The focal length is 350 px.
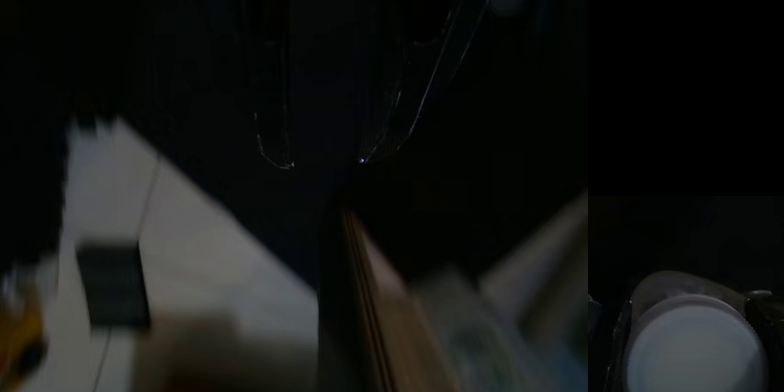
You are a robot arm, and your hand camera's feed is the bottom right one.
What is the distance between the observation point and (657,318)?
82 mm

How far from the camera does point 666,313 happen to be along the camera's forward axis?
3.25 inches

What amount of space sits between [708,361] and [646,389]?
0.02 m

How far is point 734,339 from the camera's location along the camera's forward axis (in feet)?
0.28

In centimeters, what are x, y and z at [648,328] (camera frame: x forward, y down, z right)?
(8.2, 0.8, -0.9)

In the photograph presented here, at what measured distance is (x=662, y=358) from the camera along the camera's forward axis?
0.272 ft

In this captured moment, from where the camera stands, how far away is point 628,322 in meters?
0.10

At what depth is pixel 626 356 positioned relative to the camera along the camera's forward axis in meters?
0.08

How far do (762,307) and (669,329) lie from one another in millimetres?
32

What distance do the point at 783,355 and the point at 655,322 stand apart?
0.03m

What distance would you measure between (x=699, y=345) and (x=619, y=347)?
2.0 cm

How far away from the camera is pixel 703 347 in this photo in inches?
3.31

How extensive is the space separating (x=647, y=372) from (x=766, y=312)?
0.04 meters

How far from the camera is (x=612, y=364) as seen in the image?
0.08 meters

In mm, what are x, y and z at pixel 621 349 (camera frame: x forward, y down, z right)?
(86, 14, -16)

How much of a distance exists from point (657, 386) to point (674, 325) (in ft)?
0.05

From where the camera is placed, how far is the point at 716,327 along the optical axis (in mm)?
85

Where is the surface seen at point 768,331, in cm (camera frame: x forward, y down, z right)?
(9.1, 1.0, 2.1)
